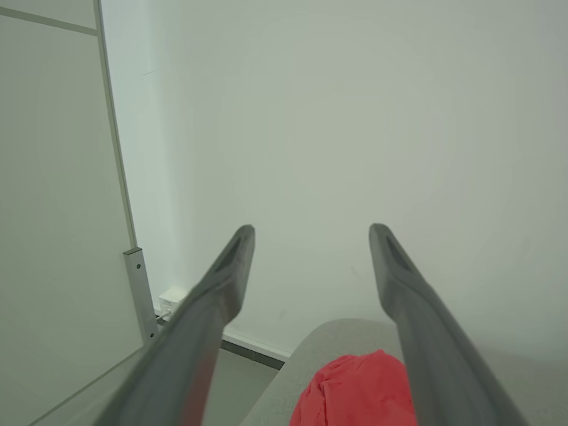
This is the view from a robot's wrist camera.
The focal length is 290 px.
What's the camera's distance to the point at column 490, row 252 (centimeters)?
50.0
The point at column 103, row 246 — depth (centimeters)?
74.8
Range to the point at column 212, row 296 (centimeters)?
7.7
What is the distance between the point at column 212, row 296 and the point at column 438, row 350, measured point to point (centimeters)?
5.7
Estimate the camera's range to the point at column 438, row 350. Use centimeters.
6.0
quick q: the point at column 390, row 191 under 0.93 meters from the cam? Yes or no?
yes
